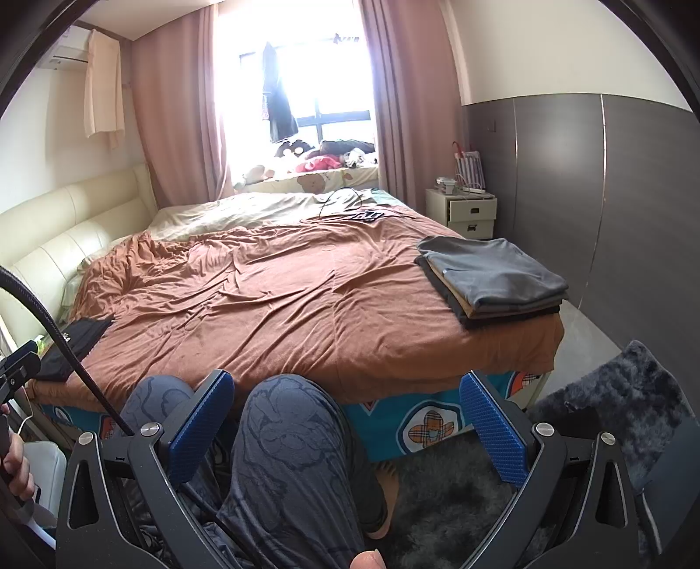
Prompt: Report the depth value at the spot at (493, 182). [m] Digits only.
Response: 1.81

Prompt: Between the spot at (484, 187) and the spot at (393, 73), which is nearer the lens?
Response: spot at (393, 73)

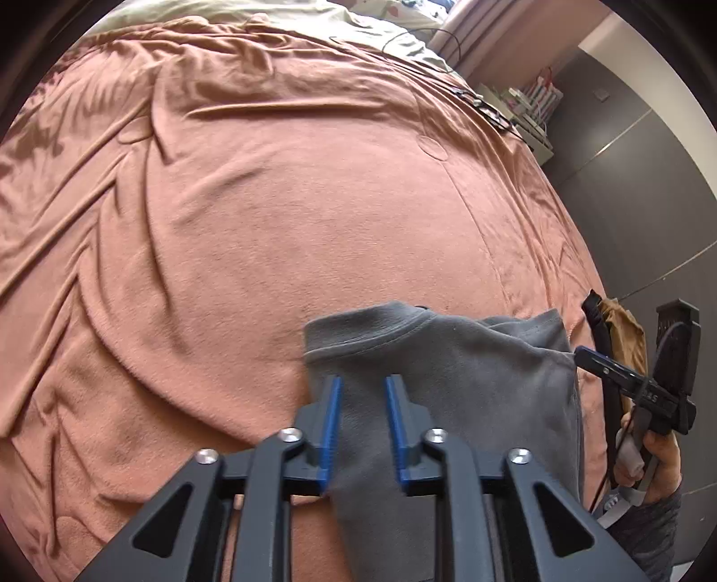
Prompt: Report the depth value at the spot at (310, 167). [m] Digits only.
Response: 0.24

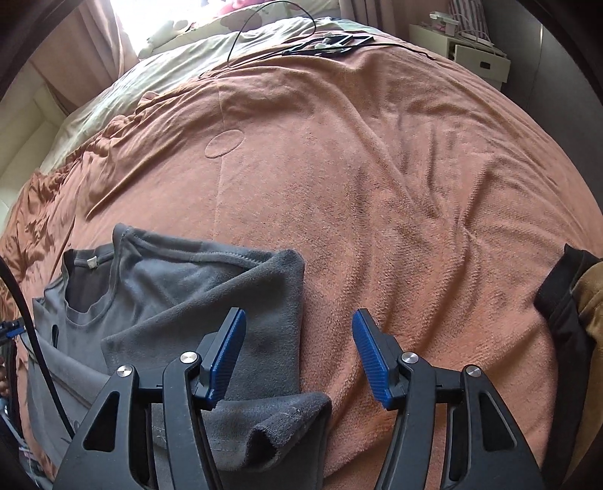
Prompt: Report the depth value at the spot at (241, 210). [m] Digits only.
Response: 0.22

